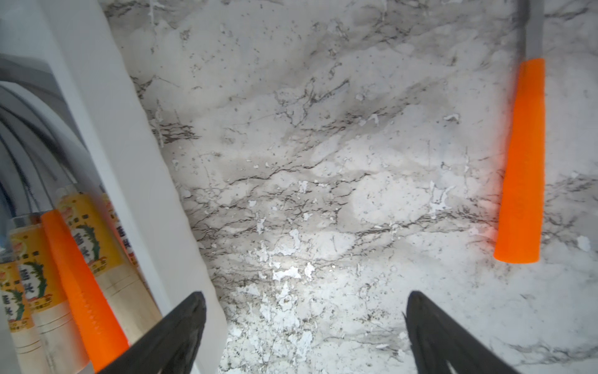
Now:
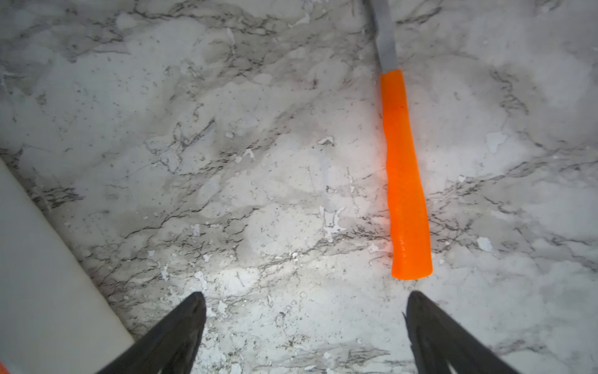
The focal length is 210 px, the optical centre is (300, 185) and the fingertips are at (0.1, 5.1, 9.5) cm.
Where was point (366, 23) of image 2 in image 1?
[515, 11]
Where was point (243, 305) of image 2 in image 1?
[330, 270]
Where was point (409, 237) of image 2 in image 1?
[519, 226]
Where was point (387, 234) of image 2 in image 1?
[490, 219]
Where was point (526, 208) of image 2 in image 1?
out of view
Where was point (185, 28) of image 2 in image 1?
out of view
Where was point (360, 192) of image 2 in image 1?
[473, 173]
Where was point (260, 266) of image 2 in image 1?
[358, 233]
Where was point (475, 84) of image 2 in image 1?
out of view
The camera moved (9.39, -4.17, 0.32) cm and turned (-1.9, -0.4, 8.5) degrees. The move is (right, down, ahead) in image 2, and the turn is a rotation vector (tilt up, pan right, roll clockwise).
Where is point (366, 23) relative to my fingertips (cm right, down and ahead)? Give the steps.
In image 1: (515, 11)
Lens distortion: small
Corrected for the turn = (515, 11) rotated by (1.9, 0.4, -8.5) degrees = (495, -34)
Disparity in x = 495 − 366 = 129 px
Pixels from centre = 495 − 300 = 195 px
Depth = (focal length × move right − pixels from centre × move ahead) ÷ disparity = (210 × 9.39 − 195 × 0.32) ÷ 129 = (1971.9 − 62.4) ÷ 129 = 1909.5 ÷ 129 = 14.8 cm
Right of the camera ≈ 4.7 cm
Down from the camera ≈ -10.7 cm
Offset = (right, down, depth) − fingertips = (4.7, -10.7, 14.8) − (0.1, 5.1, 9.5) = (4.6, -15.8, 5.3) cm
Is that point where the fingertips would close? no
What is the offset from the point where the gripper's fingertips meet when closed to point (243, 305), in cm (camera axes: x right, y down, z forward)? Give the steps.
In image 1: (330, 270)
Lens distortion: small
Corrected for the turn = (330, 270) rotated by (1.9, 0.4, -8.5) degrees = (343, 257)
Disparity in x = 343 − 243 = 100 px
Pixels from centre = 343 − 300 = 43 px
Depth = (focal length × move right − pixels from centre × move ahead) ÷ disparity = (210 × 9.39 − 43 × 0.32) ÷ 100 = (1971.9 − 13.76) ÷ 100 = 1958.14 ÷ 100 = 19.6 cm
Right of the camera ≈ -5.4 cm
Down from the camera ≈ 10.5 cm
Offset = (right, down, depth) − fingertips = (-5.4, 10.5, 19.6) − (0.1, 5.1, 9.5) = (-5.5, 5.4, 10.1) cm
Is that point where the fingertips would close? no
